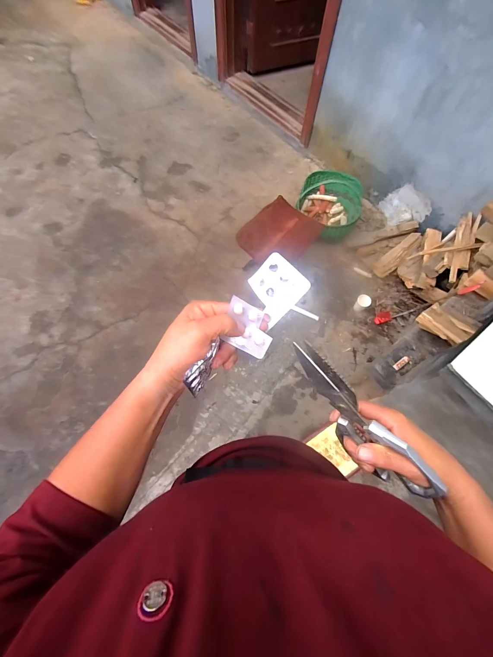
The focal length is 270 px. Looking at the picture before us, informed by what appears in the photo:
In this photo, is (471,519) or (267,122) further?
(267,122)

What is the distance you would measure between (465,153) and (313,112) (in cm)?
95.5

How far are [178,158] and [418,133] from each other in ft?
5.188

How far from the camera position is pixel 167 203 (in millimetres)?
1837

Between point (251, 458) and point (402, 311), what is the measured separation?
4.800 ft

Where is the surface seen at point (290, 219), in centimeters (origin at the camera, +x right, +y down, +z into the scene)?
(23.0, -57.1, 141.8)

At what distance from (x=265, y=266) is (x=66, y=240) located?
1824mm

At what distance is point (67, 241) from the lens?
1.659 m

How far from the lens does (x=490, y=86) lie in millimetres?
1086

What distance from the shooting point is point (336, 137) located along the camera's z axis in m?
1.689

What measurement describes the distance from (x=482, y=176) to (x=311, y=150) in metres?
1.065

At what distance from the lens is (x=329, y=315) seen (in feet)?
4.898

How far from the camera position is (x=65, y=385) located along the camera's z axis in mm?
1328

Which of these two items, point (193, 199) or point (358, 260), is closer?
point (358, 260)

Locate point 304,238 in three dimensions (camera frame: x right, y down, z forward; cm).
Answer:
(28.8, -44.5, 134.3)

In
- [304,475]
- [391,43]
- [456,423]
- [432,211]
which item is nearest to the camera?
[304,475]

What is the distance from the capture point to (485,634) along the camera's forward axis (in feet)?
0.467

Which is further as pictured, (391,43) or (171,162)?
(171,162)

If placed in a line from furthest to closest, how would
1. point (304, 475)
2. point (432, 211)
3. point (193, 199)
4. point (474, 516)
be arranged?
point (193, 199)
point (432, 211)
point (474, 516)
point (304, 475)

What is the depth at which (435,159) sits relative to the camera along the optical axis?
1384 mm

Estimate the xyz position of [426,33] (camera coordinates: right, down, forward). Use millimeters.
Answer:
(757, -1239, 1136)

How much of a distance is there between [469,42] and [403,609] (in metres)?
1.759

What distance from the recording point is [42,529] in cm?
22.7
